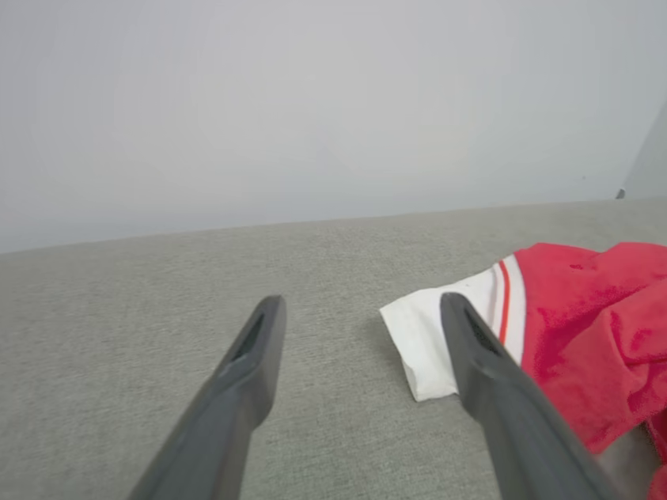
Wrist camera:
Question: What's the camera's distance to point (461, 34)?
[A] 41.7cm [B] 13.4cm [C] 23.6cm
Answer: A

Question: What's the camera's distance to point (593, 129)?
[A] 54.2cm [B] 85.1cm
Answer: A

Question: What's the camera's distance to point (211, 96)?
[A] 40.6cm [B] 140.8cm [C] 75.6cm
Answer: A

